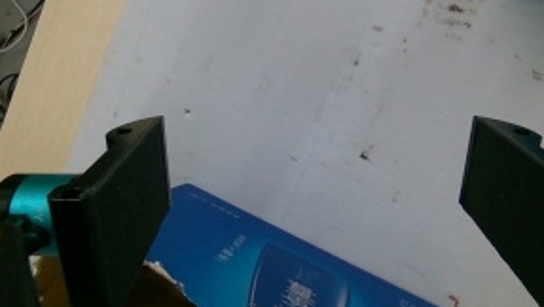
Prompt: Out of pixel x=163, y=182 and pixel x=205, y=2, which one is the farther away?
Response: pixel x=205, y=2

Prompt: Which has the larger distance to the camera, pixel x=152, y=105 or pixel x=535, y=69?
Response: Probably pixel x=152, y=105.

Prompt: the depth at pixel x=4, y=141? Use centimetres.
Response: Approximately 41.4 centimeters.

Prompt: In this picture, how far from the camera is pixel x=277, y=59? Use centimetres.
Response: Looks like 34.2 centimeters.

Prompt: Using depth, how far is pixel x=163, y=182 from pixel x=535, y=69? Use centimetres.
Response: Estimated: 31.1 centimeters.

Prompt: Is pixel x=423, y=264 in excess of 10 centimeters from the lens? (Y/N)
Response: Y

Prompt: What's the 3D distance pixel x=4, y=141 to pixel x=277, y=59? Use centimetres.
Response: Somewhere around 28.9 centimeters.

